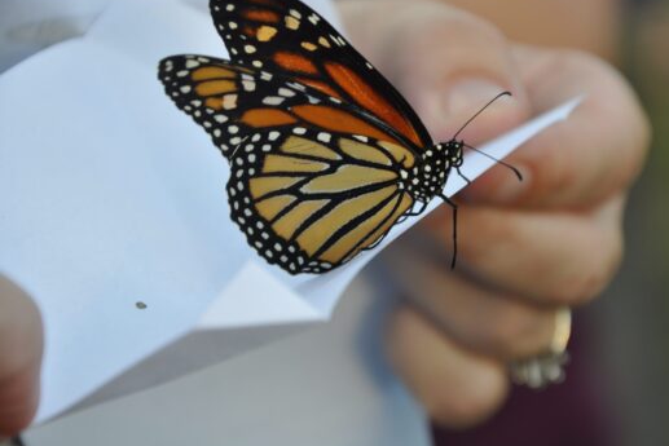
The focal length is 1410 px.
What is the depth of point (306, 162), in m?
0.254
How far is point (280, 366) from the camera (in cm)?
28.7
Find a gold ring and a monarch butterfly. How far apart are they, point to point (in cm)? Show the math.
Gold ring: pixel (548, 360), depth ≈ 34.7 cm
Monarch butterfly: pixel (304, 129), depth ≈ 25.0 cm
Offset across the image ≈ 7.5 cm
Depth offset = 34.7 - 25.0 = 9.7 cm
Distance = √(offset across the image² + depth offset²) = √(7.5² + 9.7²) = 12.3 cm
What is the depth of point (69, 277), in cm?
22.8
